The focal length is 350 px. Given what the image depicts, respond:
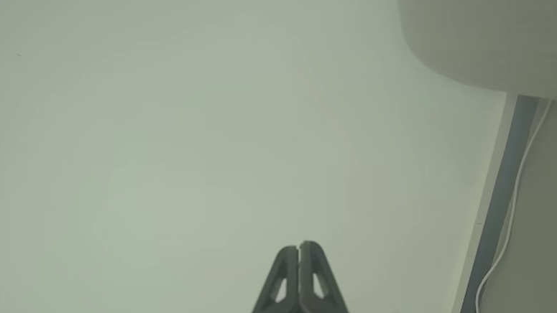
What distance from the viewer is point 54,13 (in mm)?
601

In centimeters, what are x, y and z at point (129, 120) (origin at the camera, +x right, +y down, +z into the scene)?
(-26.2, -6.1, 65.5)

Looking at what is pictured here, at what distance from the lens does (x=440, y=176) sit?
0.726 meters

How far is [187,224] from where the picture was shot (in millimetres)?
716

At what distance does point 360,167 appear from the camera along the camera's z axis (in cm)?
70.7

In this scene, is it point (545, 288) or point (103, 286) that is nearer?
point (545, 288)

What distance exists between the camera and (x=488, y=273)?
30.67 inches

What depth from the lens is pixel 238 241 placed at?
0.735m

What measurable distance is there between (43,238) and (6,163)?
0.158 m

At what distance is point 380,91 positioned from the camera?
66.9cm

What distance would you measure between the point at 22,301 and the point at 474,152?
1.011 metres

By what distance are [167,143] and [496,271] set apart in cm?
77.1

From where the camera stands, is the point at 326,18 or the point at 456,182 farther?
the point at 456,182

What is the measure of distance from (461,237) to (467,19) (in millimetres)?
615

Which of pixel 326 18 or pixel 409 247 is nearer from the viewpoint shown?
pixel 326 18

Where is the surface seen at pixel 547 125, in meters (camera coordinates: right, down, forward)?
(0.503, -0.061, 0.649)

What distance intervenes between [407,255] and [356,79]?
410 millimetres

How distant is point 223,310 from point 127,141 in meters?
0.423

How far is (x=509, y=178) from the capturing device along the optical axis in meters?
0.722

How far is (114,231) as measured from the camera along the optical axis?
2.327ft

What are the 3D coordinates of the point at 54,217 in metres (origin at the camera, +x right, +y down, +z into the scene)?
(-0.436, 0.119, 0.692)
